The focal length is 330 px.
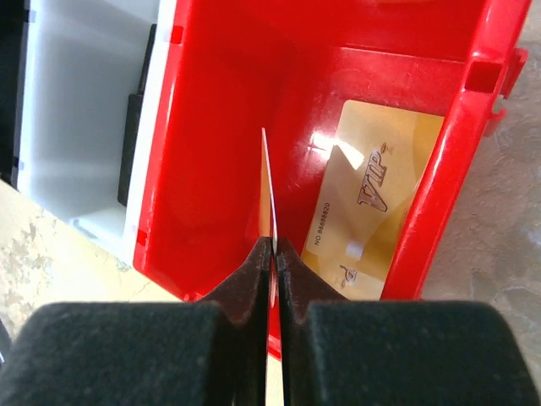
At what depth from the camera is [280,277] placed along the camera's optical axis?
0.096m

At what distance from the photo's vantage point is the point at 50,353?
0.102 ft

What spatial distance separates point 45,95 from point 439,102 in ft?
0.745

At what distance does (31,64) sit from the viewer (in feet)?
0.646

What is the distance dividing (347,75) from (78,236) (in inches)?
11.71

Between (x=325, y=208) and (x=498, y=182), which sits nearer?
(x=498, y=182)

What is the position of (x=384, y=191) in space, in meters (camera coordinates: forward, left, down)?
(0.168, -0.055, -0.008)

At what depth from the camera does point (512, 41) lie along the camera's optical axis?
8.2 cm

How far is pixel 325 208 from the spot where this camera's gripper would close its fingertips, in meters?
0.048

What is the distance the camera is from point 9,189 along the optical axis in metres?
0.400

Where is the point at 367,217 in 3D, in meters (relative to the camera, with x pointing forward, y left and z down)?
(0.174, -0.048, 0.005)

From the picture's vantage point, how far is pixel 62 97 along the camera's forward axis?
0.696 feet

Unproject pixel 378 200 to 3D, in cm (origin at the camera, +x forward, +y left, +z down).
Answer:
(17.0, -5.2, -0.4)

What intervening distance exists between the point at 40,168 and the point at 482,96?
9.64 inches

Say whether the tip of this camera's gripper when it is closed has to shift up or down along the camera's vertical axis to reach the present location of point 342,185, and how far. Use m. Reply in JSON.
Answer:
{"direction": "up", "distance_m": 0.028}

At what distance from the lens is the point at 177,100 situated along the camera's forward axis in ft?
0.459

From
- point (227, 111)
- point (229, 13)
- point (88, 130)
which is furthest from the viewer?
point (88, 130)

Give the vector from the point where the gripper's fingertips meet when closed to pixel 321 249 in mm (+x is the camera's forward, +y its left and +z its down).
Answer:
(38, -27, 8)

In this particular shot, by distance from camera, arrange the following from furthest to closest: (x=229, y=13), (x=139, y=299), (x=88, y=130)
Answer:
(x=139, y=299), (x=88, y=130), (x=229, y=13)

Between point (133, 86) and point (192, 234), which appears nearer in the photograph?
point (192, 234)

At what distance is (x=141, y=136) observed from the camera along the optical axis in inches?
5.90

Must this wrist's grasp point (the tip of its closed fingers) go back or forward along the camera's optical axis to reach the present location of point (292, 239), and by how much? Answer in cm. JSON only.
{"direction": "forward", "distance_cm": 4.8}

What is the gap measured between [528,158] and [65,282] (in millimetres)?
403

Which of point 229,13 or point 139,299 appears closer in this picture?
point 229,13

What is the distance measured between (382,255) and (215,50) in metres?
0.127

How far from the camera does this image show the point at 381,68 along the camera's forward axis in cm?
16.5

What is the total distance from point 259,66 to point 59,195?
0.168 metres
